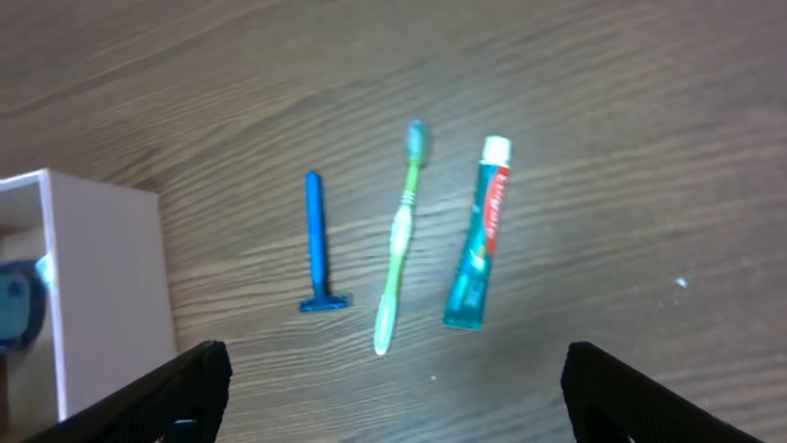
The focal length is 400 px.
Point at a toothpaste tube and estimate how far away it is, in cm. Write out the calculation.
Position in the image: (462, 315)
Opposite edges: (461, 327), (497, 137)
Size in the image = sqrt((497 - 461)^2 + (327 - 137)^2) = 193 px
Real size ≈ 14.5 cm
Distance = focal length * real size / size in the image = 400 * 14.5 / 193 = 30.1 cm
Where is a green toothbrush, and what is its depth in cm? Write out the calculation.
Position in the image: (416, 142)
Opposite edges: (382, 354), (421, 122)
Size in the image = sqrt((421 - 382)^2 + (354 - 122)^2) = 235 px
Real size ≈ 18.6 cm
Distance = focal length * real size / size in the image = 400 * 18.6 / 235 = 31.7 cm
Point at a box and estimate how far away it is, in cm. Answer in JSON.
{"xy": [86, 222], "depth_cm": 29.0}
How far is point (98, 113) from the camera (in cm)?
39.5
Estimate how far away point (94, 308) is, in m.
0.28
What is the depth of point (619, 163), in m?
0.30
